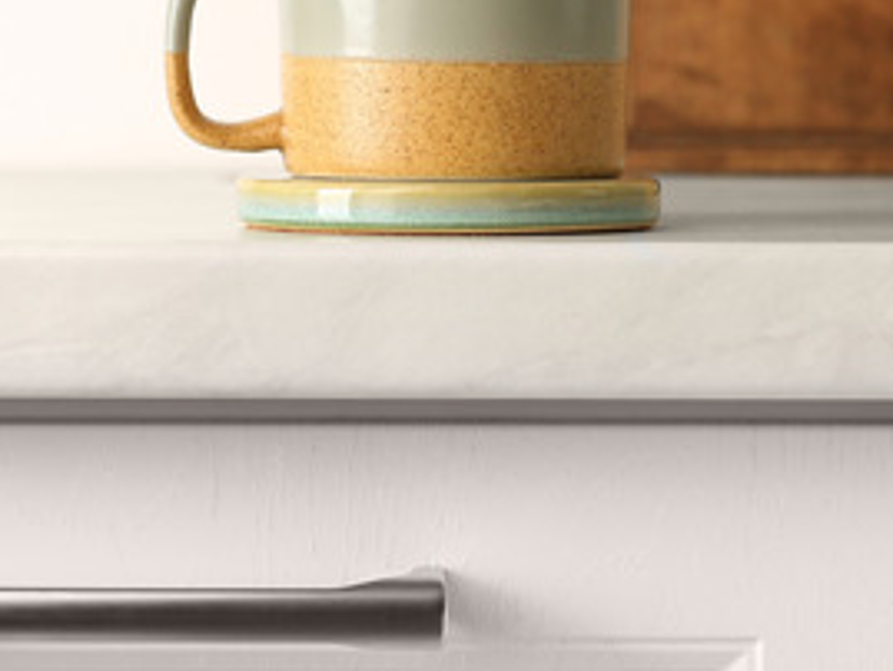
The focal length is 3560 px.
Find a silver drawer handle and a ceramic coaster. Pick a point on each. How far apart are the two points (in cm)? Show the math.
Silver drawer handle: at (104, 609), depth ≈ 83.8 cm
Ceramic coaster: at (449, 207), depth ≈ 88.3 cm
Gap in the image plane ≈ 12.3 cm
Depth gap = 88.3 - 83.8 = 4.5 cm
Distance = √(gap in the image plane² + depth gap²) = √(12.3² + 4.5²) = 13.1 cm
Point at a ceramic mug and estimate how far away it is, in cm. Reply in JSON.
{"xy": [433, 41], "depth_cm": 90.4}
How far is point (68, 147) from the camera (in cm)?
125.4
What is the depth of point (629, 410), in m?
0.853
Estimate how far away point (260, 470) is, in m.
0.853
